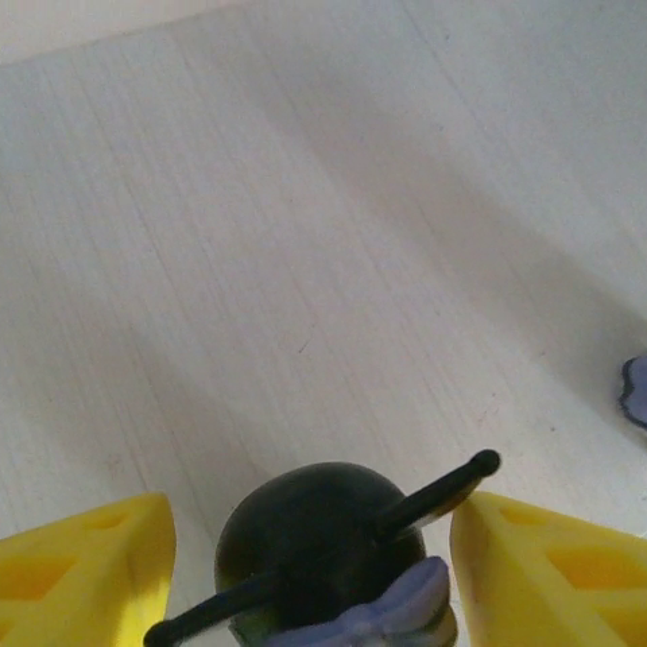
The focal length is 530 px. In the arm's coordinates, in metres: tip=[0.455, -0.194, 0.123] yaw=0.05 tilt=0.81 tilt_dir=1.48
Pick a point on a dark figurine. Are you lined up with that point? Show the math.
Dark figurine: pixel (303, 519)
Where the gripper would land, going straight down: (312, 520)
Offset right in the image ≈ -0.003 m
Offset up in the image ≈ 0.000 m
Image right, in the arm's axes = (cos(yaw), sin(yaw)) = (cos(0.05), sin(0.05)) = (0.999, 0.050)
Image up, in the arm's axes = (-sin(yaw), cos(yaw)) = (-0.050, 0.999)
Move = offset right × image right + offset up × image up = -0.003 × (0.999, 0.050) + 0.000 × (-0.050, 0.999) = (-0.003, 0.000) m
Goal = tip + move = (0.455, -0.194) + (-0.003, 0.000) = (0.452, -0.194) m
Length of the move = √((-0.003)² + 0.000²) = 0.003 m
Lined up (within 0.02 m)? 0.003 < 0.02, so yes
